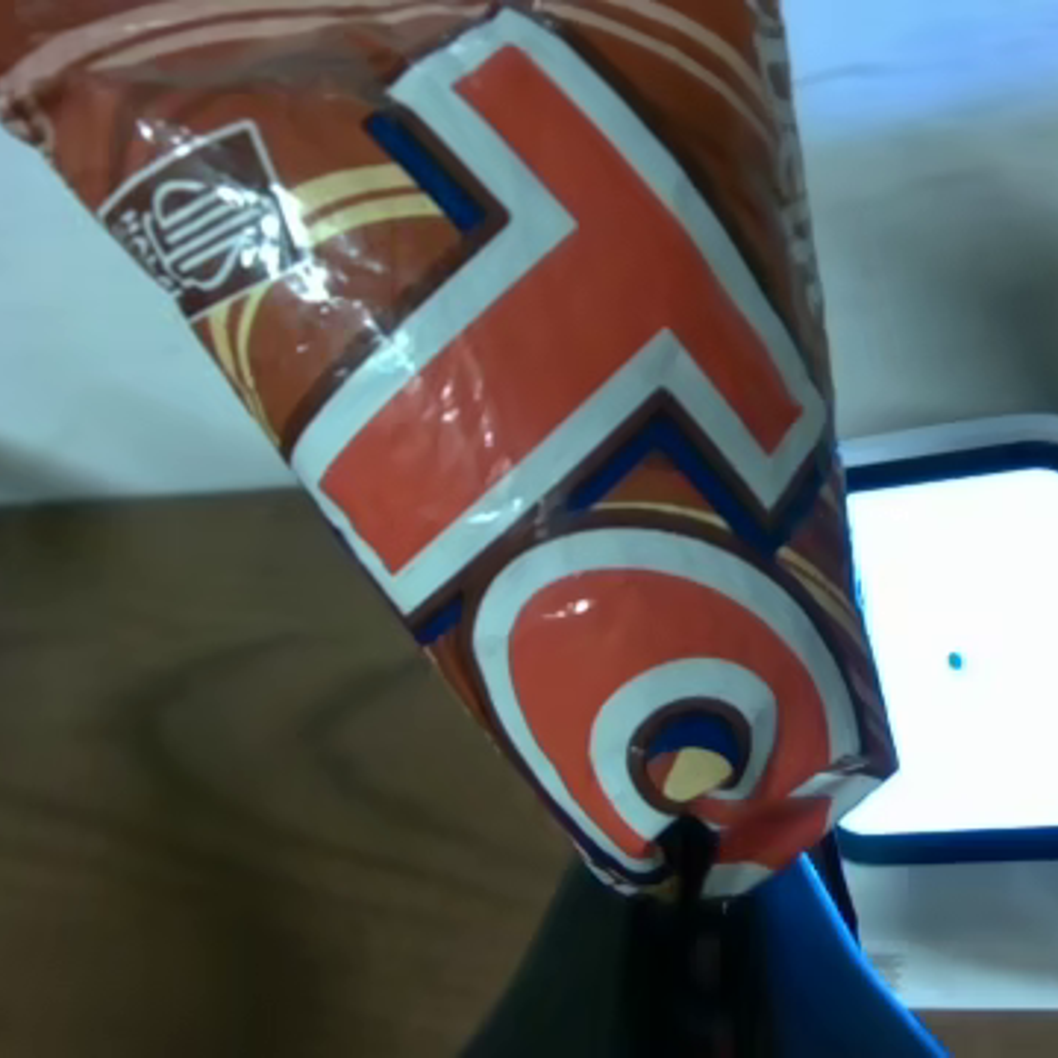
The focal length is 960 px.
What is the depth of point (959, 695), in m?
0.202
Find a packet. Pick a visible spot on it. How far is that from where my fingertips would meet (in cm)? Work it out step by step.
Where the fingertips would meet: pixel (661, 874), depth ≈ 9.5 cm
Packet: pixel (448, 201), depth ≈ 6.3 cm
Ahead = object depth - fingertip depth = 6.3 - 9.5 = -3.2 cm
Right of the fingertips ≈ -1.4 cm
Down from the fingertips ≈ -5.6 cm
Total distance = √(ahead² + right² + down²) = √((-3.2)² + (-1.4)² + (-5.6)²) = 6.6 cm
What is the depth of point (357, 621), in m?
0.356
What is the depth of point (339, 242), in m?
0.063
